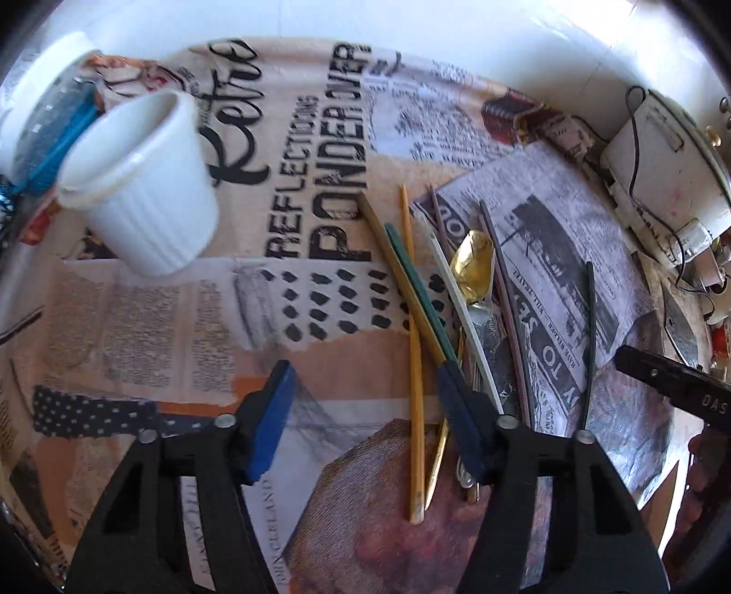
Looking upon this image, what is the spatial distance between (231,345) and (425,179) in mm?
193

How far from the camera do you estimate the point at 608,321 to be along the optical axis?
0.671 feet

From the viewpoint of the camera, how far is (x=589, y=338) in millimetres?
191

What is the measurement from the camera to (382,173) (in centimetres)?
21.4

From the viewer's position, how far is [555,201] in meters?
0.25

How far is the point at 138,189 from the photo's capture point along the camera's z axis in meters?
0.09

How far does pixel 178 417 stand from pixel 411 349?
144mm

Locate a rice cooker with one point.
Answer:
(663, 182)

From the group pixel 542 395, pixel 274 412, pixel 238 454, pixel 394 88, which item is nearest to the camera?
pixel 238 454

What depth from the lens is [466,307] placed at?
0.16 metres

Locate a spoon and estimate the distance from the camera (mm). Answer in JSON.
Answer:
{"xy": [474, 265], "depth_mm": 178}

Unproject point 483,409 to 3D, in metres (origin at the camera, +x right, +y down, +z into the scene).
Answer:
(0.039, 0.037, 0.082)

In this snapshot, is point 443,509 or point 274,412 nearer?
point 274,412

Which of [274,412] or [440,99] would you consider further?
[440,99]

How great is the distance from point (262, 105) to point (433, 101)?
205mm

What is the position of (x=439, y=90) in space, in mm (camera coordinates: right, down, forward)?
(96, -269, 287)

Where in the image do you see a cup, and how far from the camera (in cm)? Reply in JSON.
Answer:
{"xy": [140, 182], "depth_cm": 8.6}

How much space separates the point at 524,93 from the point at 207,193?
42.1cm

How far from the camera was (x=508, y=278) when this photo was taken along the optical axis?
0.628ft

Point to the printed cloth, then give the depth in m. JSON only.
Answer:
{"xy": [135, 321], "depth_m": 0.139}

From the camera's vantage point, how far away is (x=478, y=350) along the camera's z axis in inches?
6.20
